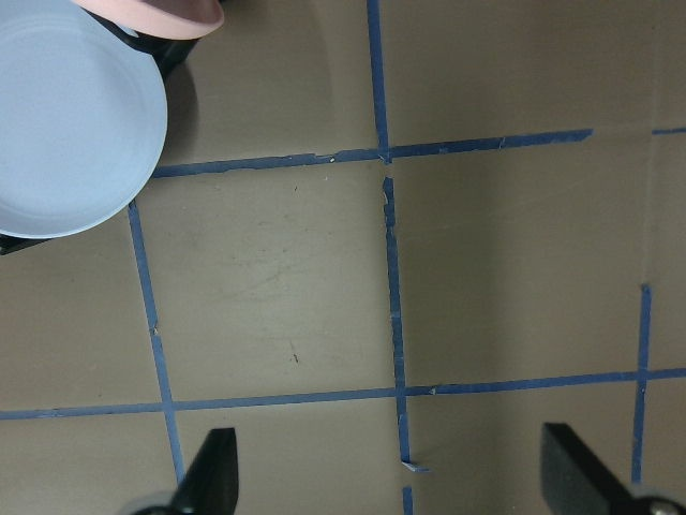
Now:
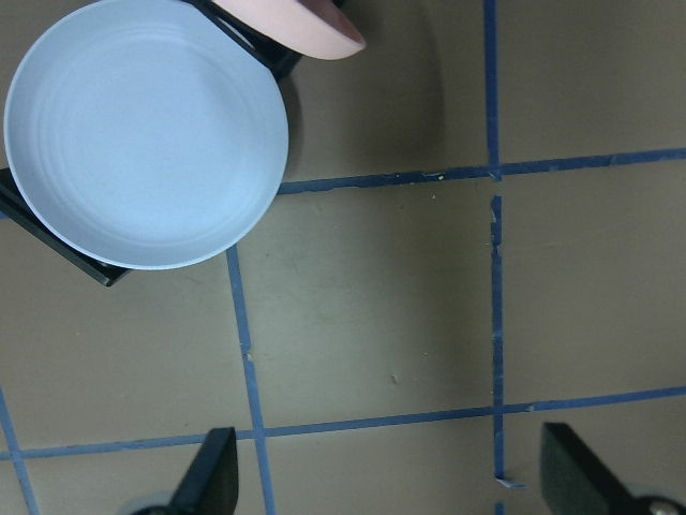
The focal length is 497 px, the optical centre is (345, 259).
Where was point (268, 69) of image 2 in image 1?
[151, 55]
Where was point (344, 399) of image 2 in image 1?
[249, 376]
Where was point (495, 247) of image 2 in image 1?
[389, 229]
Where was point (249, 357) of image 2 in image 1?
[156, 332]
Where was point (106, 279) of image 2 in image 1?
[0, 248]
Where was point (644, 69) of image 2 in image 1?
[528, 53]
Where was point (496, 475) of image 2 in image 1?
[402, 459]
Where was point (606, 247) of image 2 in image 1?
[500, 230]
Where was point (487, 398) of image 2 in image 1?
[389, 380]
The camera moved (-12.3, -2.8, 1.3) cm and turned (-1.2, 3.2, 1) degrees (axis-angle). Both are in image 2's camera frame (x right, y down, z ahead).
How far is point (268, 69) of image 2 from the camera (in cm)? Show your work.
Same point in image 1: (151, 55)
Lens distortion: small
With the camera's turn undone = (151, 55) rotated by (1.2, -3.2, -1) degrees = (113, 41)
Parallax in x = 113 − 268 = -155 px
Pixels from centre = 113 − 345 = -232 px
Depth = (focal length × move right − pixels from centre × move ahead) / parallax = (497 × (-12.3) − (-232) × 1.3) / (-155) = (-6113.1 − (-301.6)) / (-155) = -5811.5 / (-155) = 37.5 cm
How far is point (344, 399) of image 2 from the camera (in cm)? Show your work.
Same point in image 1: (249, 376)
Lens distortion: small
With the camera's turn undone = (249, 376) rotated by (1.2, -3.2, -1) degrees = (222, 368)
Parallax in x = 222 − 344 = -122 px
Pixels from centre = 222 − 345 = -123 px
Depth = (focal length × move right − pixels from centre × move ahead) / parallax = (497 × (-12.3) − (-123) × 1.3) / (-122) = (-6113.1 − (-159.9)) / (-122) = -5953.2 / (-122) = 48.8 cm
